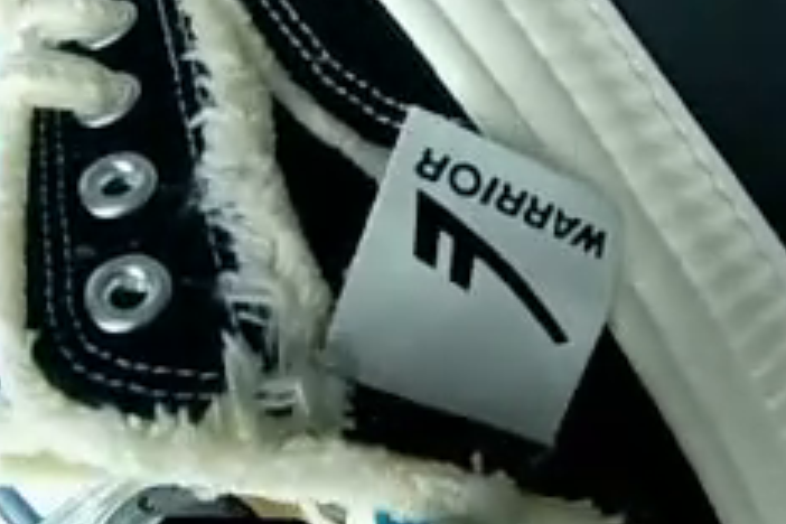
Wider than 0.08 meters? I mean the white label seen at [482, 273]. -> No
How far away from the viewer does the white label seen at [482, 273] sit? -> 3.8 inches
